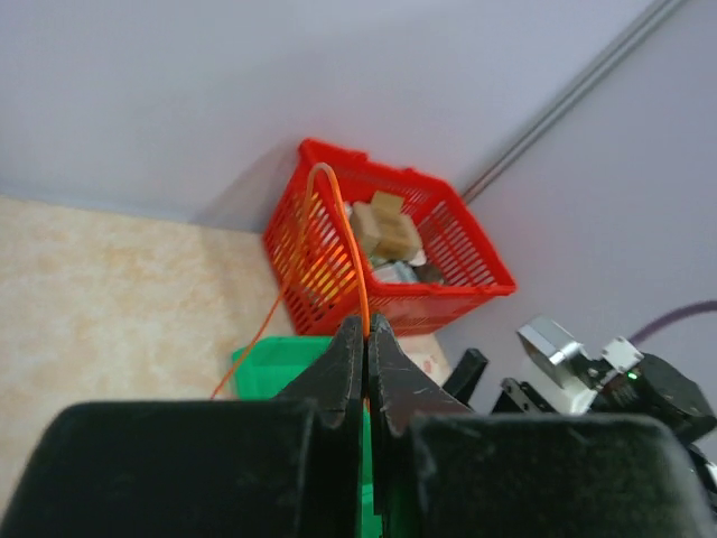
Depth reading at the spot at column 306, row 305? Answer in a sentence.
The spot at column 306, row 305 lies at roughly 76.9cm from the camera.

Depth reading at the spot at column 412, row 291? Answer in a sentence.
The spot at column 412, row 291 lies at roughly 67.5cm from the camera.

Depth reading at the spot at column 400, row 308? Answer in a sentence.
The spot at column 400, row 308 lies at roughly 77.5cm from the camera.

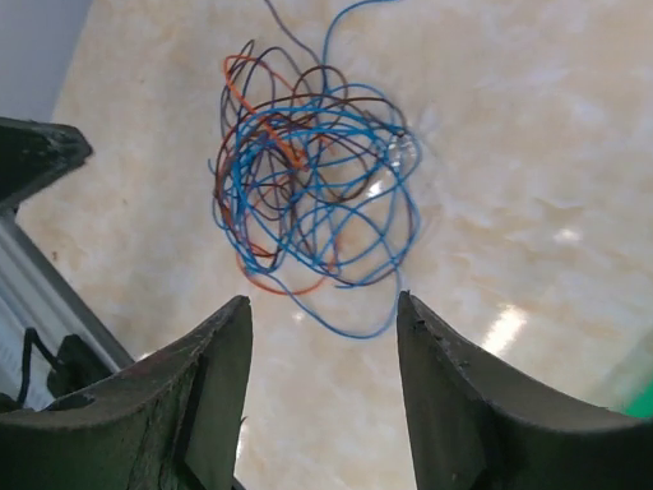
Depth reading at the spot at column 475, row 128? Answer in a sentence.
The spot at column 475, row 128 lies at roughly 29.8cm from the camera.

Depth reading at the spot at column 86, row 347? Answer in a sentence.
The spot at column 86, row 347 lies at roughly 48.9cm from the camera.

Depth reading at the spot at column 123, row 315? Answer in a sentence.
The spot at column 123, row 315 lies at roughly 46.7cm from the camera.

